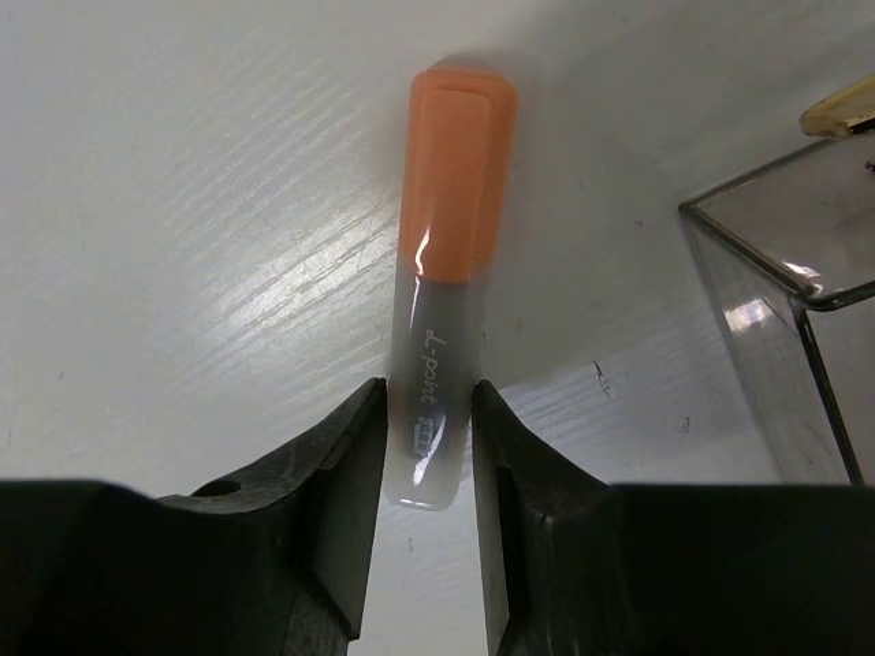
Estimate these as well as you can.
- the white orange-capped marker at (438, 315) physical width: 21 mm
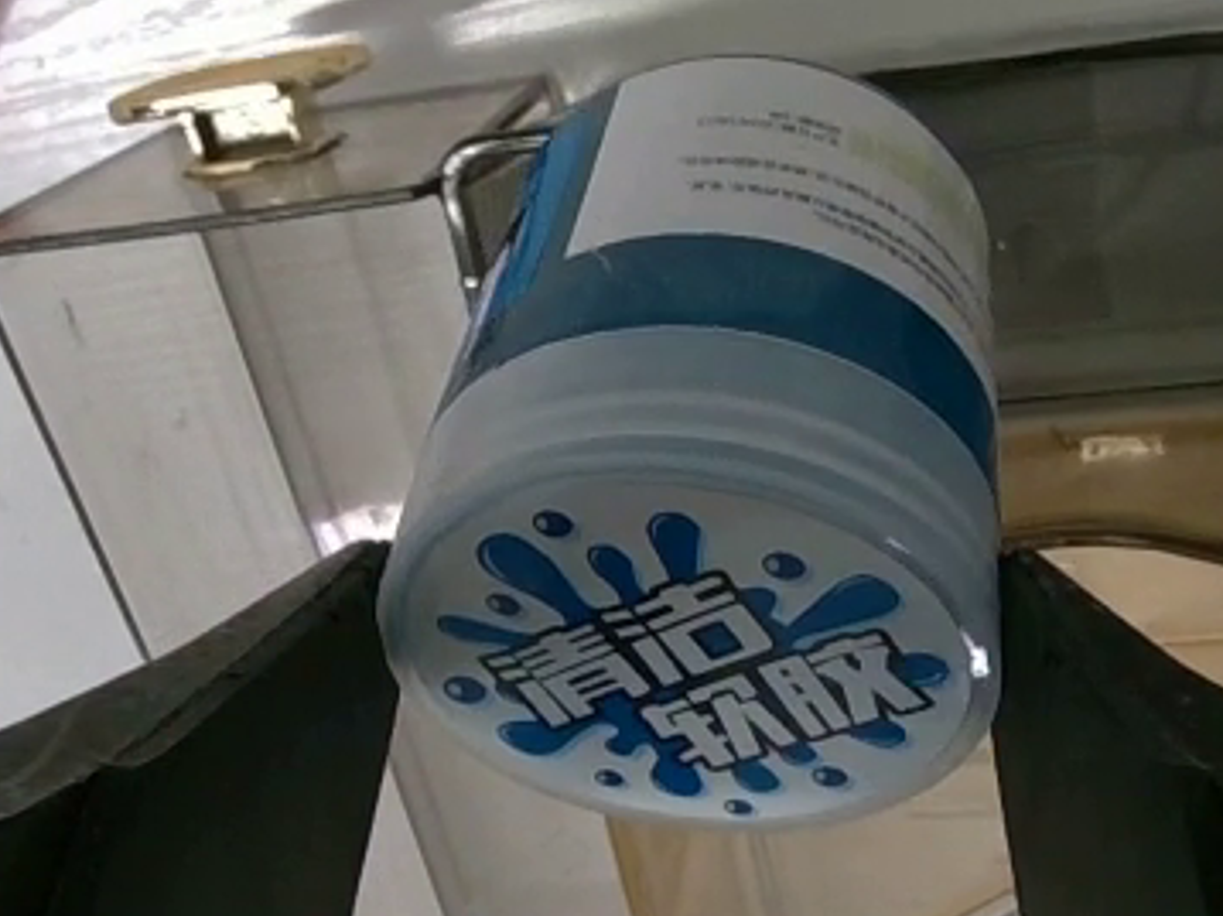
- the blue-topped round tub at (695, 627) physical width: 57 mm
